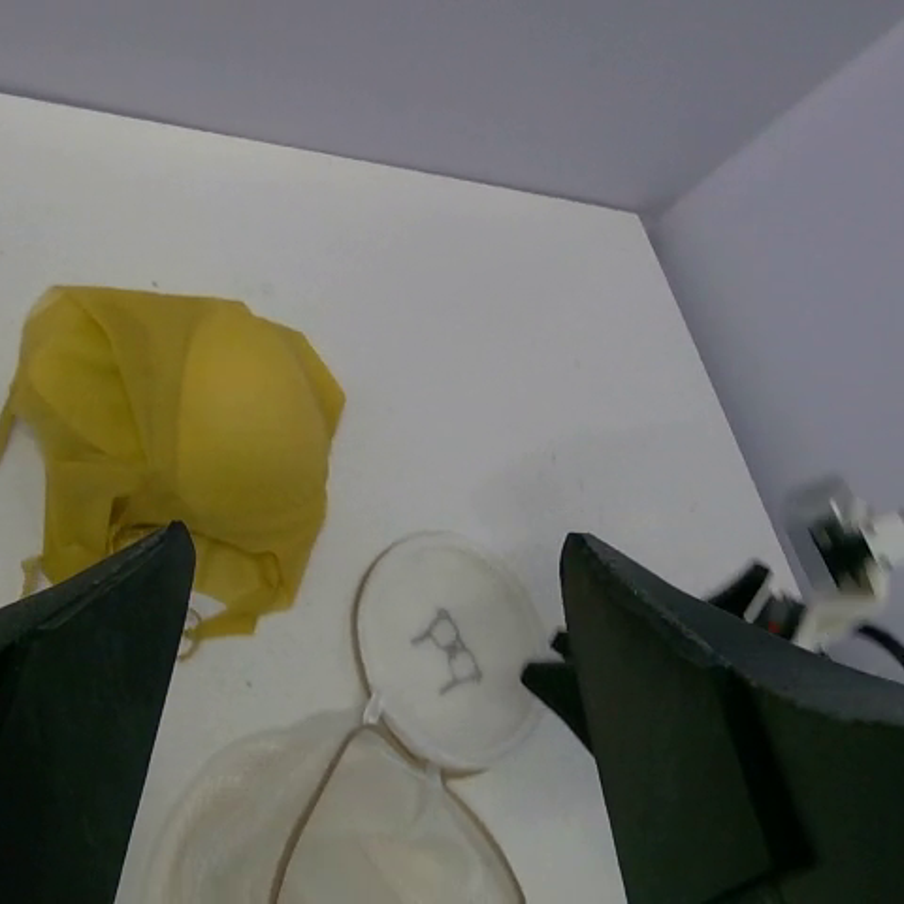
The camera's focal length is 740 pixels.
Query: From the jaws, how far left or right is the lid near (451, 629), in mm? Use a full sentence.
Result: The horizontal offset in the image from the tool tip to the lid near (451, 629) is 37 millimetres right.
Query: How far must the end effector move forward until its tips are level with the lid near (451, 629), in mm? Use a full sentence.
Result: Projected onto the approach axis, the distance from the fingertips to the lid near (451, 629) comes to 154 millimetres.
